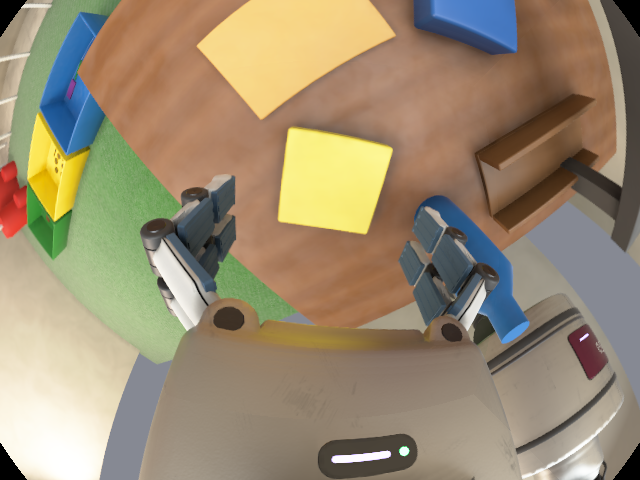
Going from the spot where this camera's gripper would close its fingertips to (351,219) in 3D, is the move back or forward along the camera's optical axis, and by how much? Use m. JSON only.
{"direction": "forward", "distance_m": 0.067}

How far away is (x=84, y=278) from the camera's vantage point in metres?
1.43

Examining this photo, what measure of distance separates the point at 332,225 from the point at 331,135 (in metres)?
0.09

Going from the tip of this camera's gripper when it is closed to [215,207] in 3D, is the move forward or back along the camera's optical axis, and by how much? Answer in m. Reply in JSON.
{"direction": "back", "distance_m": 0.038}

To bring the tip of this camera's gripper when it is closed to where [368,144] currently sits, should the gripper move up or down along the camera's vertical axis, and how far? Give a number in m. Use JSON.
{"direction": "up", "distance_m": 0.067}

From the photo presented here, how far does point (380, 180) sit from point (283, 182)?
3.37 inches

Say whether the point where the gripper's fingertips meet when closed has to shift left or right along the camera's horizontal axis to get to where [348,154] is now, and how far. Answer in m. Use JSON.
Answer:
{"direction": "right", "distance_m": 0.020}

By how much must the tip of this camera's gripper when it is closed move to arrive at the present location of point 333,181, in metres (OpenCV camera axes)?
(0.008, -0.039, 0.045)

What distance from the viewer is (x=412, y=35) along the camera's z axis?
5.03 inches

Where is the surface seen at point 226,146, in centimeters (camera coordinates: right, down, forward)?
(-8.6, -8.6, 18.6)

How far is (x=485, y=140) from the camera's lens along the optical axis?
17.8 centimetres

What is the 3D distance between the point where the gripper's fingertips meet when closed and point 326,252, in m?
0.11

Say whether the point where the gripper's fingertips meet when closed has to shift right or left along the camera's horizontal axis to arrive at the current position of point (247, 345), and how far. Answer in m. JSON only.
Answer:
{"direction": "left", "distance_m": 0.019}

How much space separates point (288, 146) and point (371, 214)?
9.9cm

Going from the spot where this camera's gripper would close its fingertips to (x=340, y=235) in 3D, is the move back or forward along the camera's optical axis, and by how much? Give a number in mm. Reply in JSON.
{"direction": "forward", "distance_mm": 95}

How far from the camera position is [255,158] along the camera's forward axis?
7.66 inches

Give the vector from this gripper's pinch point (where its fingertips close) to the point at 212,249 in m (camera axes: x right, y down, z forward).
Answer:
(-0.061, 0.017, -0.036)

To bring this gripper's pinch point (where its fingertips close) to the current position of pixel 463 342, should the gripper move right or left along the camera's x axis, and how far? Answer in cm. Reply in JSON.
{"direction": "right", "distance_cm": 3.7}

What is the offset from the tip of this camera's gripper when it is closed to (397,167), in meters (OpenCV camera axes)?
(0.069, -0.057, 0.052)

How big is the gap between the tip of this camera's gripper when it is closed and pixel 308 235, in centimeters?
9.6
